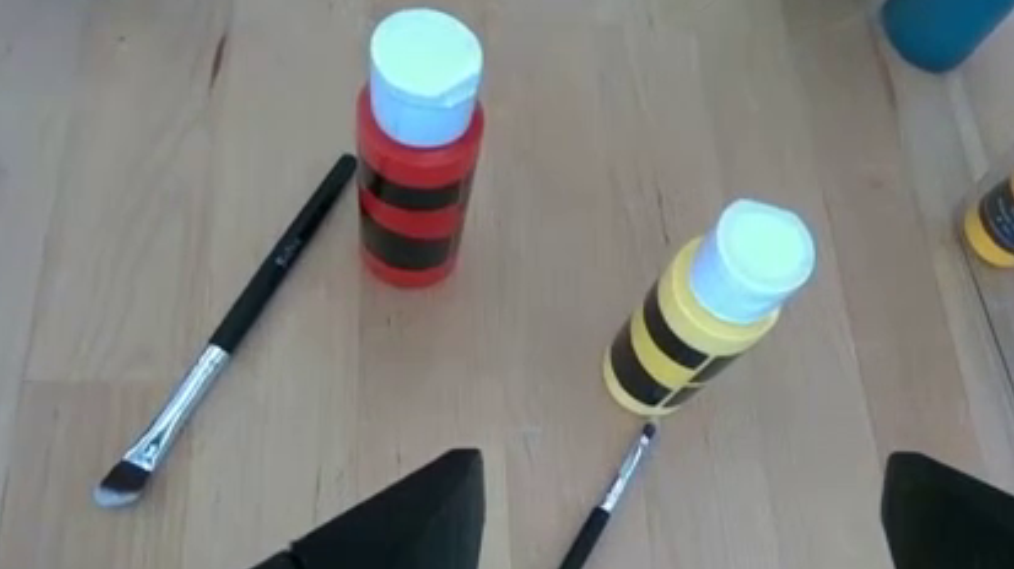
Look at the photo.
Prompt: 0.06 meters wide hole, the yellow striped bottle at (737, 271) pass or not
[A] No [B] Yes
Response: B

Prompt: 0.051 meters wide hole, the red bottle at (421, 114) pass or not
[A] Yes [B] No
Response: A

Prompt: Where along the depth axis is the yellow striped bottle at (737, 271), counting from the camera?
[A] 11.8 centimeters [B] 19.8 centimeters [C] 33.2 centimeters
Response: B

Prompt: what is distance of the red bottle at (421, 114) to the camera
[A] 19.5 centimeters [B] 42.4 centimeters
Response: A

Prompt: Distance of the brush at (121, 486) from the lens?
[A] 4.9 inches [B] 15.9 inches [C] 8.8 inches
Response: C

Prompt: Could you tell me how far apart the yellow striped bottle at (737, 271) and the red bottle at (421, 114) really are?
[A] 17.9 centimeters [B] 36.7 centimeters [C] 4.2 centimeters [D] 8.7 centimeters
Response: D

